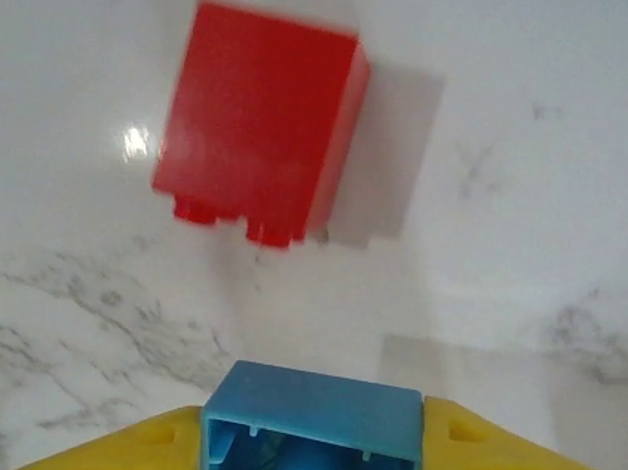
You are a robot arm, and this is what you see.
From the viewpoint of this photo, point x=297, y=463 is 85 millimetres away.
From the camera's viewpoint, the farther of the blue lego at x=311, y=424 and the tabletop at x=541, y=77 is the tabletop.
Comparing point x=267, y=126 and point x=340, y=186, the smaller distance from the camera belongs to point x=267, y=126.
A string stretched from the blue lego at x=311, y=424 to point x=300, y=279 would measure 60 millimetres.
